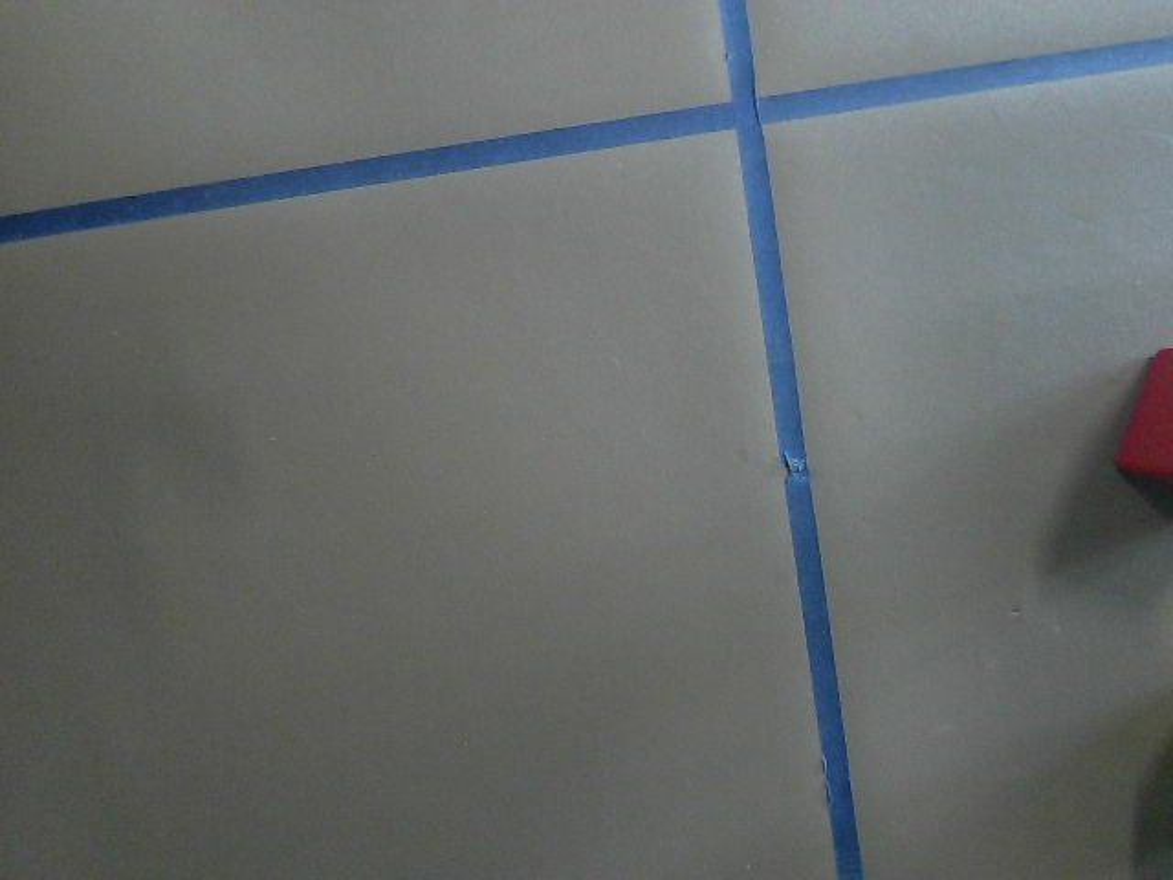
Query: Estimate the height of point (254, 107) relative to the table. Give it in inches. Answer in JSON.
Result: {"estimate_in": 0}
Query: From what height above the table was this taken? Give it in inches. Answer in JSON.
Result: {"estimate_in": 13}
